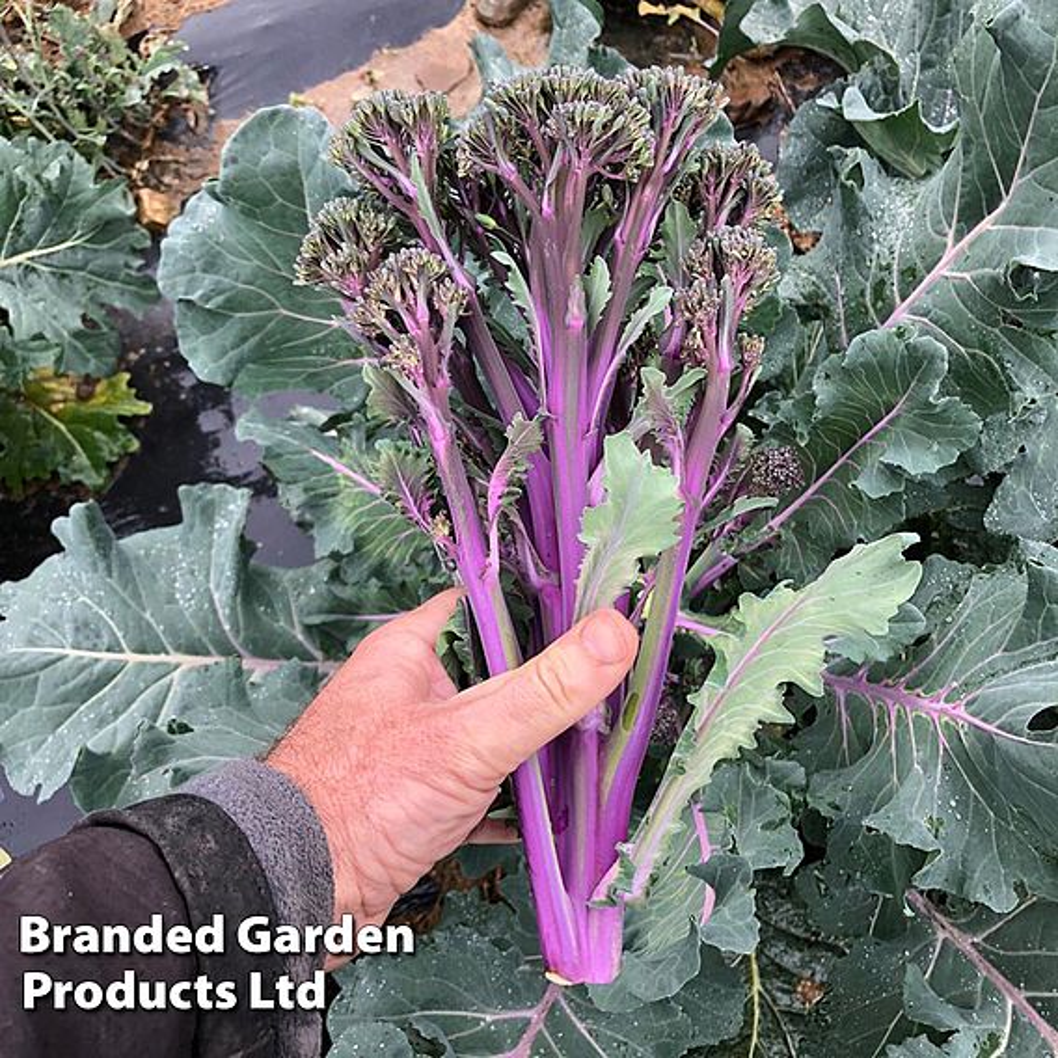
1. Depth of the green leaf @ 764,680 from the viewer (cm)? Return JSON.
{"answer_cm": 55.9}
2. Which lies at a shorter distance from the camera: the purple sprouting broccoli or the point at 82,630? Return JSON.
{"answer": "purple sprouting broccoli"}
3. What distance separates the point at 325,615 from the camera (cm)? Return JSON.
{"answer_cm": 75.1}
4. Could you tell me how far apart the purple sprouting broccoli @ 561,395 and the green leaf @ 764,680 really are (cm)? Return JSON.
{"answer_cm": 11.9}
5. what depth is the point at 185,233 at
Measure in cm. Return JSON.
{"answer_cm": 71.8}
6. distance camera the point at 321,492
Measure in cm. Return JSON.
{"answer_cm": 73.7}
